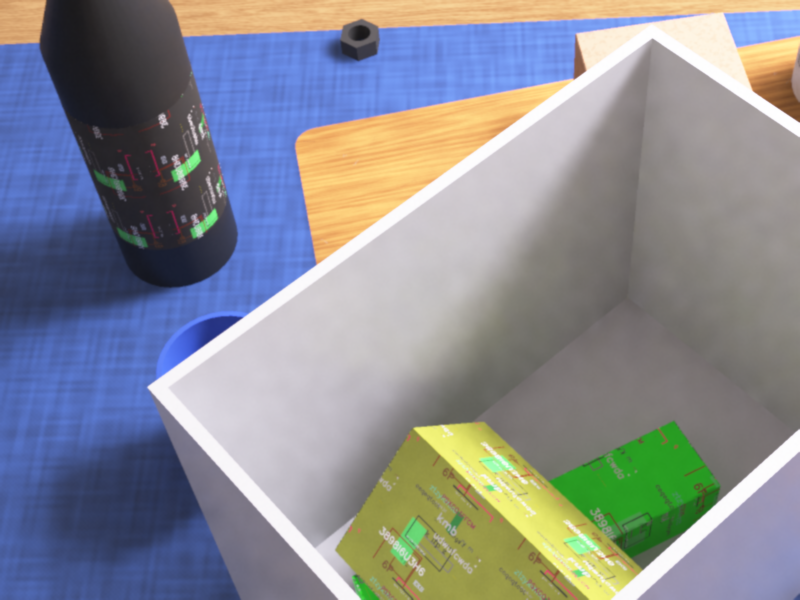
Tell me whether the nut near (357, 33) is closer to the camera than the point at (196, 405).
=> nope
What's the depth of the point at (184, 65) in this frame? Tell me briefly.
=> It's about 75.6 cm away.
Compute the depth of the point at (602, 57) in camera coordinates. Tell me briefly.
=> Maybe 86.3 cm.
